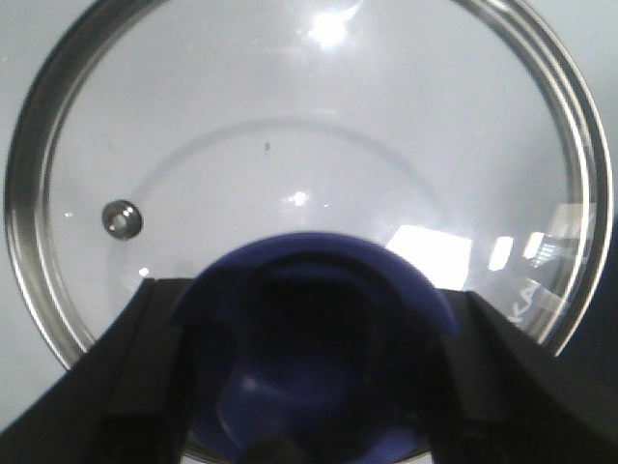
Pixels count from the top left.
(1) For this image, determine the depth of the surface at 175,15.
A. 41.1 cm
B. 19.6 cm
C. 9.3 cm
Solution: B.
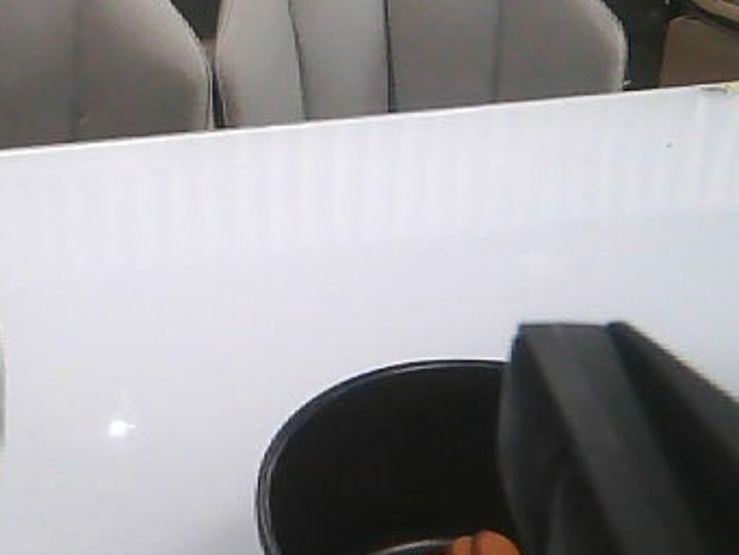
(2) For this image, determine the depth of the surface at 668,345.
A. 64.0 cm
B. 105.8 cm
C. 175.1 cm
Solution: A.
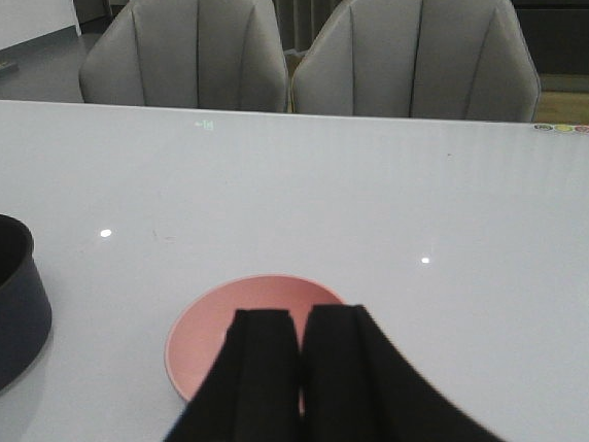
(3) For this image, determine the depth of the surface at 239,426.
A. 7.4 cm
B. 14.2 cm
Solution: A.
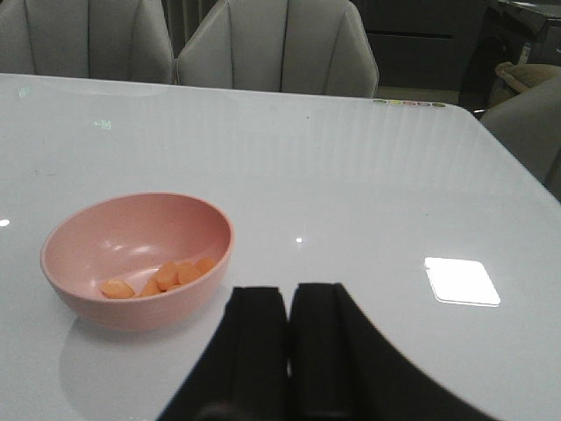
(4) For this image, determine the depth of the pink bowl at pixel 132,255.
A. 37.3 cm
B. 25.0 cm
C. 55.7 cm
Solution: A.
